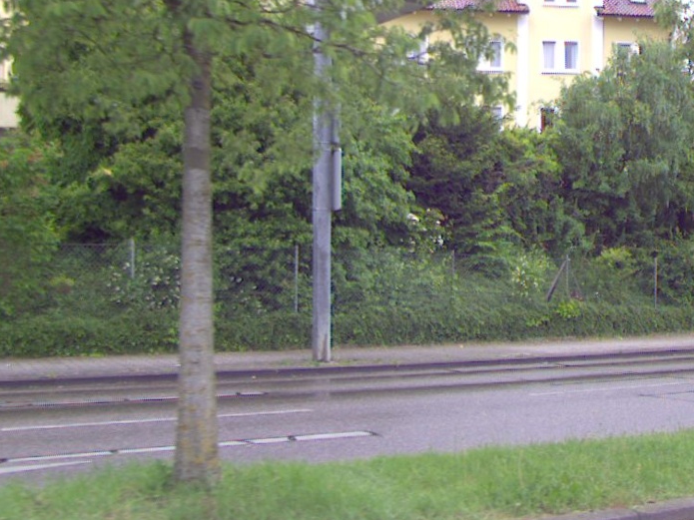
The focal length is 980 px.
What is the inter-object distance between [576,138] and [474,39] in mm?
16930

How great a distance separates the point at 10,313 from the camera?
592 inches

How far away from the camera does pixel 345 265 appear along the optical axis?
1838cm

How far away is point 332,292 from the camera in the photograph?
1786cm

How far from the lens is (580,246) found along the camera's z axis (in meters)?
23.9

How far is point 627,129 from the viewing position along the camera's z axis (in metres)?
23.2

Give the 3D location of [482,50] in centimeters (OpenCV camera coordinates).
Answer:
(91, -133, 647)

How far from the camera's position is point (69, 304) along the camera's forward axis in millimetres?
15852

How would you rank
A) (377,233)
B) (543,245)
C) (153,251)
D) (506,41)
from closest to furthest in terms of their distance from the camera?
(506,41) → (153,251) → (377,233) → (543,245)

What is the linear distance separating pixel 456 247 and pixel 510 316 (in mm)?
2663

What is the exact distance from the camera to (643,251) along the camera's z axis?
2288cm

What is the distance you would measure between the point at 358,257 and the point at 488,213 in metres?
4.60

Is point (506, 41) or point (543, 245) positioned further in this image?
point (543, 245)

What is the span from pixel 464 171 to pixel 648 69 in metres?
5.76

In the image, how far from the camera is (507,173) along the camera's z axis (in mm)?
21525

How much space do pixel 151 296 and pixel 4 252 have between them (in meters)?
2.28

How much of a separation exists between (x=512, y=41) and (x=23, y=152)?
10.6m

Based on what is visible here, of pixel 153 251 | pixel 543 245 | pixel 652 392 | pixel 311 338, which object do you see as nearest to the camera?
pixel 652 392

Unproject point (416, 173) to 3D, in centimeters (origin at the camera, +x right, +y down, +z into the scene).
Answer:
(155, -181, 2119)

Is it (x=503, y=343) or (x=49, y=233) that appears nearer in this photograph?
(x=49, y=233)

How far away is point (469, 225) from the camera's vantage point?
20.8 m

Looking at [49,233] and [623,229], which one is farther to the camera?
[623,229]

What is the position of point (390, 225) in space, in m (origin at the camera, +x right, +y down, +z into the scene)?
(0.96, -0.70, 20.62)
